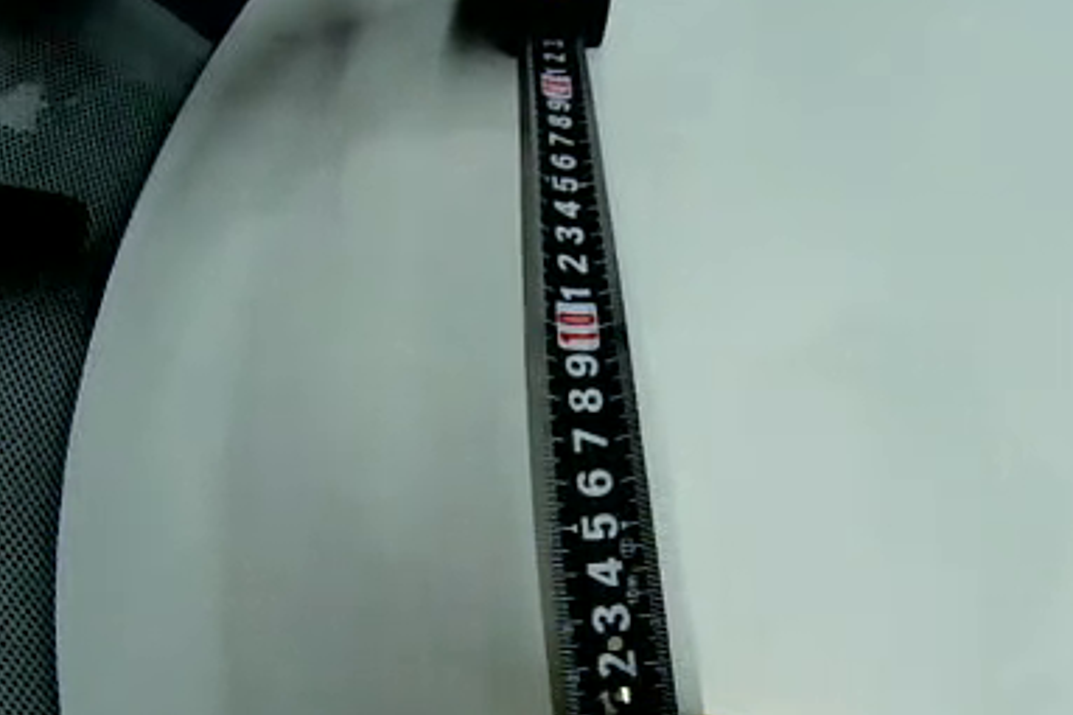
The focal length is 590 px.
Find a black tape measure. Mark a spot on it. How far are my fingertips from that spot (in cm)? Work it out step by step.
Where the fingertips would meet: pixel (646, 706), depth ≈ 12.5 cm
Black tape measure: pixel (595, 514), depth ≈ 12.2 cm
Forward = object depth - fingertip depth = 12.2 - 12.5 = -0.3 cm
Right of the fingertips ≈ -1.1 cm
Down from the fingertips ≈ -4.5 cm
Total distance = √(forward² + right² + down²) = √((-0.3)² + (-1.1)² + (-4.5)²) = 4.6 cm
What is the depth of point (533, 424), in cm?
13.8
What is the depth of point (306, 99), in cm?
19.2
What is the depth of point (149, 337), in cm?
15.8
